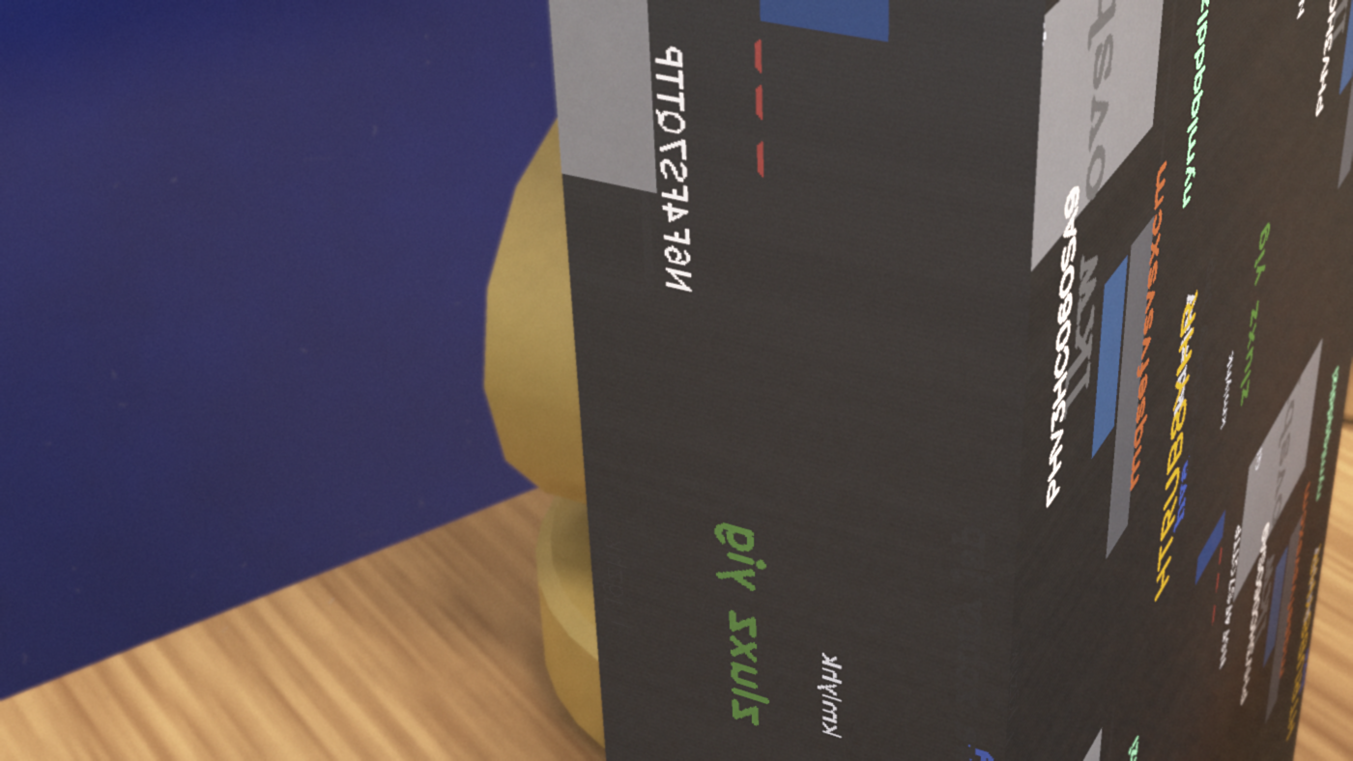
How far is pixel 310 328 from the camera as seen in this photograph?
2.694 feet

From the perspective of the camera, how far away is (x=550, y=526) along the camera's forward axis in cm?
53.6

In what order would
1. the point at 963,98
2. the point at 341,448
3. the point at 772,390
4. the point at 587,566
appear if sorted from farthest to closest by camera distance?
the point at 341,448, the point at 587,566, the point at 772,390, the point at 963,98

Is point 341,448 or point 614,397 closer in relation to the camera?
point 614,397

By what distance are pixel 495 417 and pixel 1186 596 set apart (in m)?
0.217

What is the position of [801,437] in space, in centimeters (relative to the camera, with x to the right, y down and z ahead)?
(1.4, 0.6, 23.4)

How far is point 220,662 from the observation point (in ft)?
1.802

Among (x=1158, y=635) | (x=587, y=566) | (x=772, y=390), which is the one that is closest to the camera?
(x=772, y=390)

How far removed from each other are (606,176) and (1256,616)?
0.191 meters

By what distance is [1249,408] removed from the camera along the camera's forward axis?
323 millimetres

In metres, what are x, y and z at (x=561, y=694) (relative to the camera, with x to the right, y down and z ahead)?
(-0.028, 0.078, 0.522)

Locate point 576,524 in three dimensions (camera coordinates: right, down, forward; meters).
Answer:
(-0.025, 0.037, 0.535)

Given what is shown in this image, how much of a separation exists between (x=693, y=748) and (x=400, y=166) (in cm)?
57.2

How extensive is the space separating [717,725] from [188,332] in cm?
56.4

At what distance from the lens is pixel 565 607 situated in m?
0.508

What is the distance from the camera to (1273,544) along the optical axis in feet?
1.214

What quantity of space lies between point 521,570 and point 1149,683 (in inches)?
11.69

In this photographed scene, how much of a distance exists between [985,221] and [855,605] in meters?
0.054

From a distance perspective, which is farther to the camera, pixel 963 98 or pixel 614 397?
pixel 614 397

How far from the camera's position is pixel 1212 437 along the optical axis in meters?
0.304

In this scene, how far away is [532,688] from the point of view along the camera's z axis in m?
0.535

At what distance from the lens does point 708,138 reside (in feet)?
0.724
